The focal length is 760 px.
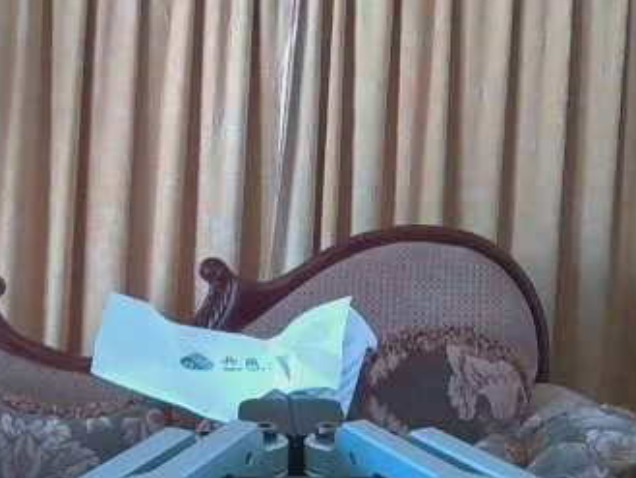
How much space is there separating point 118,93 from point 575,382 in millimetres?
1673

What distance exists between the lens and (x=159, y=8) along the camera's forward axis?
2342 mm

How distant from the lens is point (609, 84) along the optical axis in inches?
95.35

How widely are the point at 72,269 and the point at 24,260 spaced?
160 millimetres

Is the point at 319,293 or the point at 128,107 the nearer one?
the point at 319,293

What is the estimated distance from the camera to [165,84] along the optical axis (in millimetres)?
2335

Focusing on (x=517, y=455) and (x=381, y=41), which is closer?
(x=517, y=455)

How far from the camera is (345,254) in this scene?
72.84 inches

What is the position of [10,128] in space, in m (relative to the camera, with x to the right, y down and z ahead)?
(-0.978, -0.352, 2.325)

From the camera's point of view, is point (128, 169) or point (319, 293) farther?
point (128, 169)

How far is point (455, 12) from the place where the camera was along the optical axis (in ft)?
7.93

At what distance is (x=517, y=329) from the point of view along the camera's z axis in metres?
1.80

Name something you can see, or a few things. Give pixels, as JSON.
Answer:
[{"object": "white scrap", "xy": [227, 351]}]

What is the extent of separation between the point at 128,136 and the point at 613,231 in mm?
1541

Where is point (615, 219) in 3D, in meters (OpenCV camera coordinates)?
(0.920, -0.061, 2.435)

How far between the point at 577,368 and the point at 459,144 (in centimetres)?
78.8

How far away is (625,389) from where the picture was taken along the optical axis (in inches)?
95.06

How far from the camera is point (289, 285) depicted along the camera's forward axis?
1.85 meters
